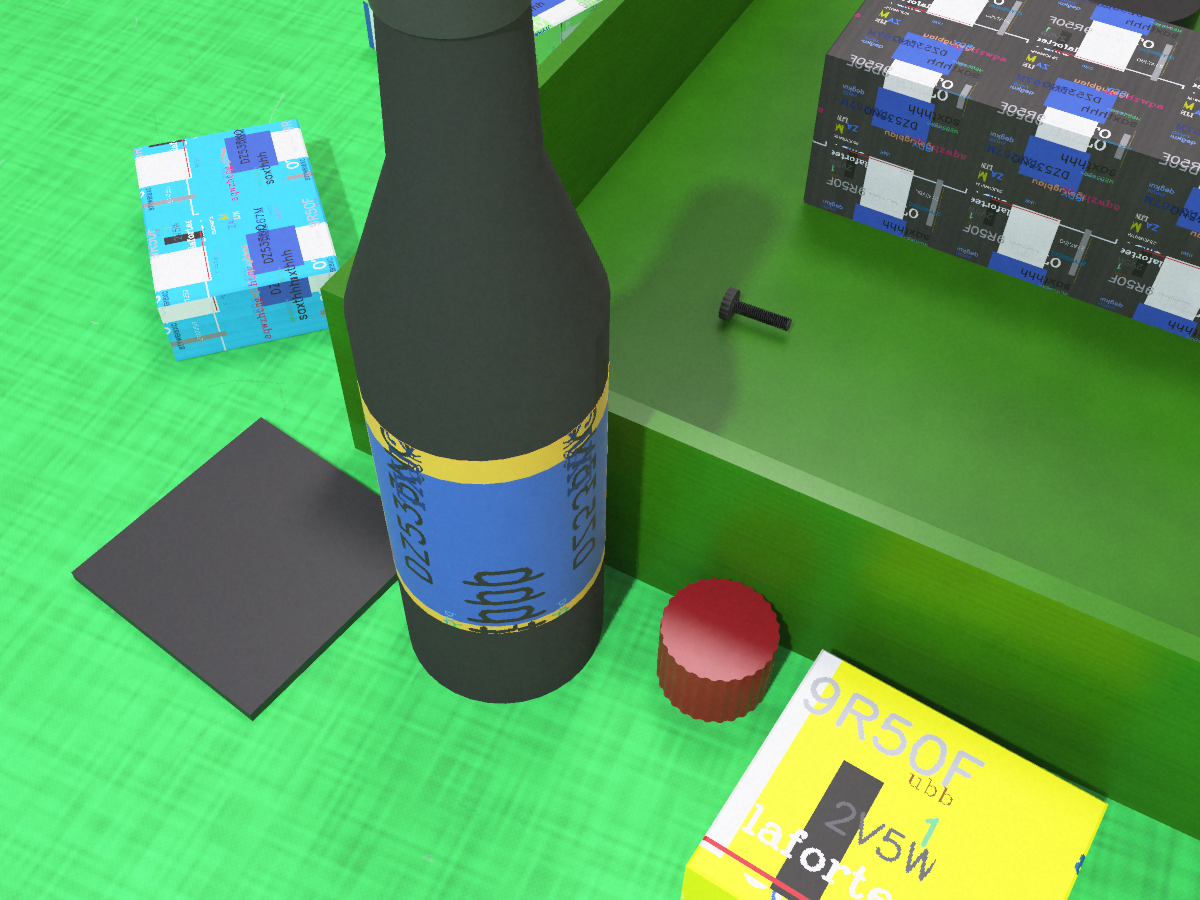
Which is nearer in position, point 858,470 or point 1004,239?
point 858,470

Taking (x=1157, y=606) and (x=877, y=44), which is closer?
(x=1157, y=606)

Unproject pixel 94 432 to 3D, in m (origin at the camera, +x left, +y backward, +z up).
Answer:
(0.173, -0.446, 0.006)

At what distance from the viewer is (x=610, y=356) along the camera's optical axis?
1.531 feet

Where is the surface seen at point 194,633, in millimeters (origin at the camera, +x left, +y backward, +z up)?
(122, -393, -55)

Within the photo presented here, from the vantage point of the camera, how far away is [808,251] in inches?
19.77

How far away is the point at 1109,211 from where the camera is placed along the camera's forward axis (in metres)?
0.453

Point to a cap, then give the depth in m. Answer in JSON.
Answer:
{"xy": [717, 649], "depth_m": 0.367}

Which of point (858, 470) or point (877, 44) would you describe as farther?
point (877, 44)

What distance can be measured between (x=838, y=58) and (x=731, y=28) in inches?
5.70

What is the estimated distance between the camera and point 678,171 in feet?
1.743

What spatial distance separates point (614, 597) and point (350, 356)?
11.1 cm

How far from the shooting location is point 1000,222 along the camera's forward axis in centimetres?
47.9

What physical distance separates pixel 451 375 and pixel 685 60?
0.331 metres

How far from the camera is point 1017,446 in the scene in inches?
17.42

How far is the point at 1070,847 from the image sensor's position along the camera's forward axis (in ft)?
1.076

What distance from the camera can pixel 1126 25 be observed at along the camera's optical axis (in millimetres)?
472

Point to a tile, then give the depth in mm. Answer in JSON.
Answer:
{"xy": [249, 565], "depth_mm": 408}

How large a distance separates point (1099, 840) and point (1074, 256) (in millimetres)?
214
